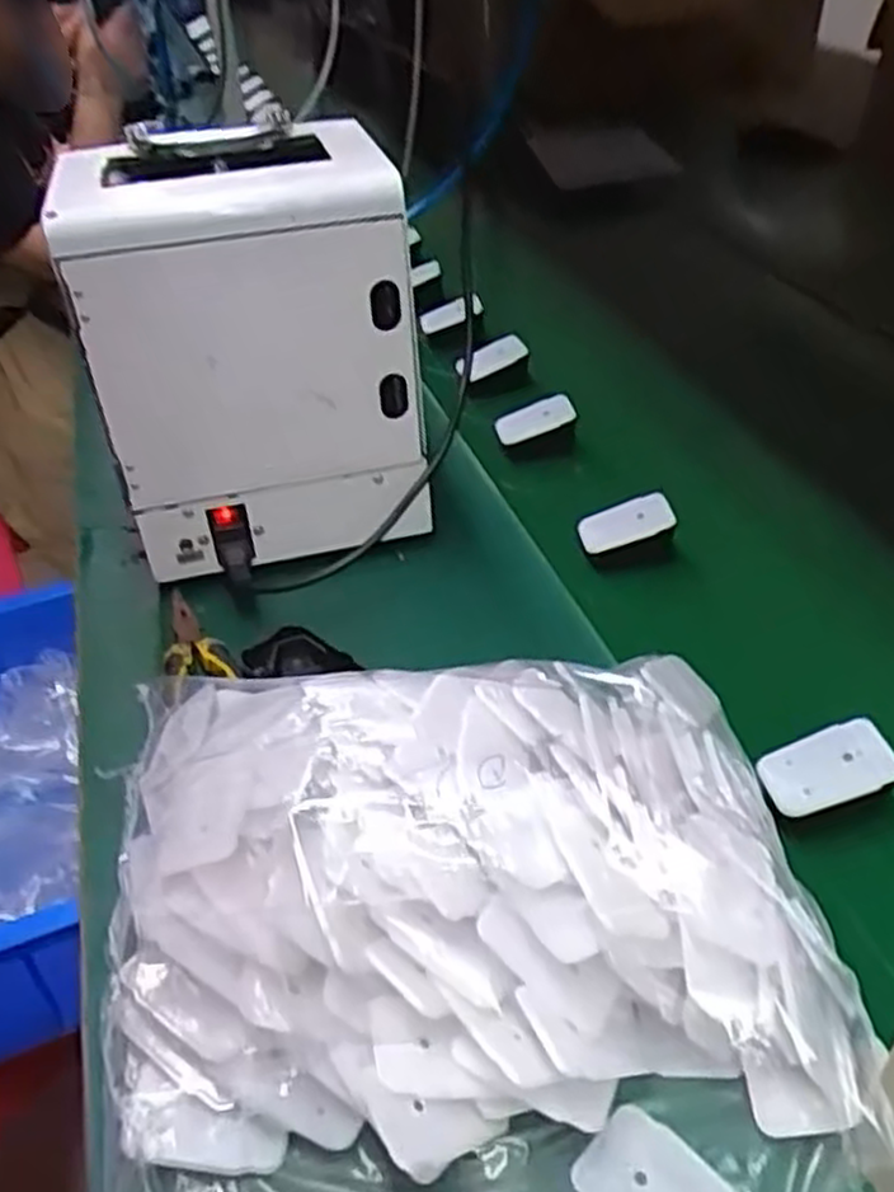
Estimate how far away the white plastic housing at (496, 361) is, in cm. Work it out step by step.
Opposite edges: (458, 375), (523, 342)
True size ≈ 7.2 cm
Size in pixels = √((523 - 458)² + (375 - 342)²) = 73 px
Focal length ≈ 960 px
Distance = focal length · true size / size in pixels = 960 · 7.2 / 73 = 94.7 cm
